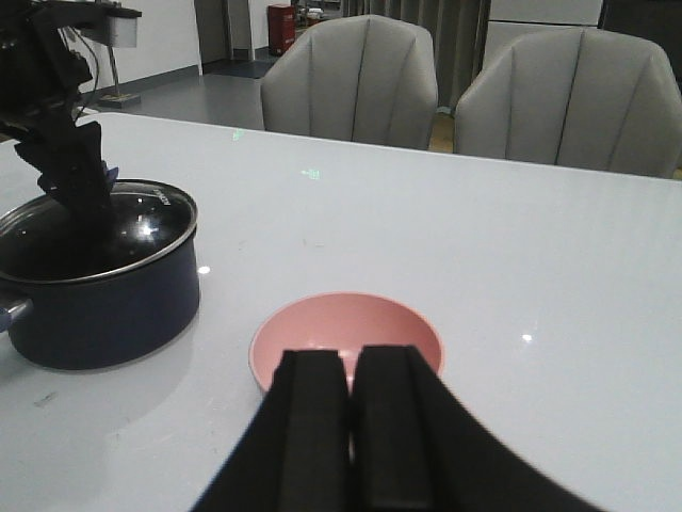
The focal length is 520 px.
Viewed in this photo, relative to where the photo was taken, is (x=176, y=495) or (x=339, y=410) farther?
(x=176, y=495)

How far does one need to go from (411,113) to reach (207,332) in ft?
3.260

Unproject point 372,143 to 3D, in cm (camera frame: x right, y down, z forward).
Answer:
(9.6, -27.8, 145.7)

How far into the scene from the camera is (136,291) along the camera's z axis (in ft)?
1.349

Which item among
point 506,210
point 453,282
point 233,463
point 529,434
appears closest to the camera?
point 233,463

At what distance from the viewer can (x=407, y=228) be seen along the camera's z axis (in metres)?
0.663

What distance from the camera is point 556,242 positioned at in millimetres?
631

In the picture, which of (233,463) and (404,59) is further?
(404,59)

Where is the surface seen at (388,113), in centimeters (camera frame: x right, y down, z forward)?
(13.5, -34.8, 140.5)

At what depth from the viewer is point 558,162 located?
4.222 feet

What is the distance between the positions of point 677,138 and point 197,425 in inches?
43.82

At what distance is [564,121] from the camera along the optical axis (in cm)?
126.5

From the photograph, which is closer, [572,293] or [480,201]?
[572,293]

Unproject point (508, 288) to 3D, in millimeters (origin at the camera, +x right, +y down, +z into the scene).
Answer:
(176, 46, 543)

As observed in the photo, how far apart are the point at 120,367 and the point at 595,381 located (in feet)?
1.260

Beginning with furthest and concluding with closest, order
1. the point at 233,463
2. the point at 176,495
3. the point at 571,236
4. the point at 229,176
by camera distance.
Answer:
the point at 229,176 > the point at 571,236 > the point at 176,495 > the point at 233,463

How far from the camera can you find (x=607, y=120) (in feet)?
3.948

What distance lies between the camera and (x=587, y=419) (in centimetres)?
38.7

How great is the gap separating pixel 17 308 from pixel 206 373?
145 mm

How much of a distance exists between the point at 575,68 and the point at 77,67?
3.869 feet

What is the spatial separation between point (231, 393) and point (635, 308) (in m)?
0.390

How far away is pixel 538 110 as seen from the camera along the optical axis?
126.5 centimetres

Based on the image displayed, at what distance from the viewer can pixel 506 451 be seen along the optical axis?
76 millimetres
